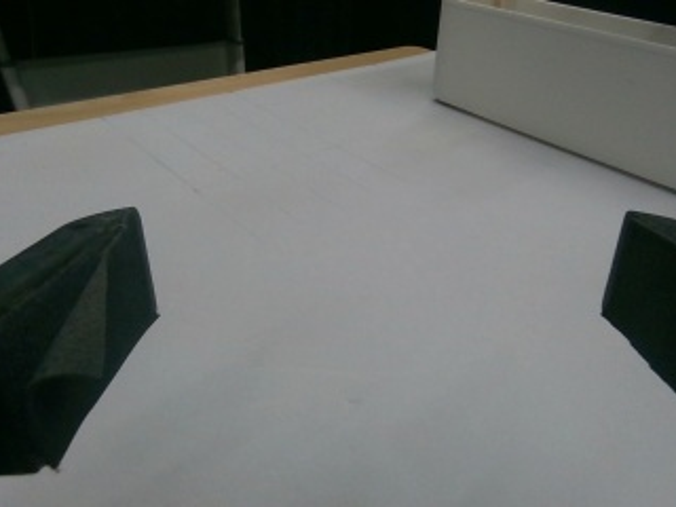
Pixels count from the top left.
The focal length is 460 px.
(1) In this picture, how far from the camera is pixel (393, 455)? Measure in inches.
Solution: The camera is 6.4 inches from pixel (393, 455).
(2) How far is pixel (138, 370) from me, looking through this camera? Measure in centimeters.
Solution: Its depth is about 18.5 centimeters.
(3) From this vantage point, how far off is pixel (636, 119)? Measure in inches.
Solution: Estimated at 13.0 inches.
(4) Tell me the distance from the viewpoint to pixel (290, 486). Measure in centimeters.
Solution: Approximately 15.1 centimeters.
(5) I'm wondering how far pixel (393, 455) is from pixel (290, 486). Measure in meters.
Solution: That's roughly 0.038 meters.
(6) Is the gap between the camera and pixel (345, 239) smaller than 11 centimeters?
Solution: No
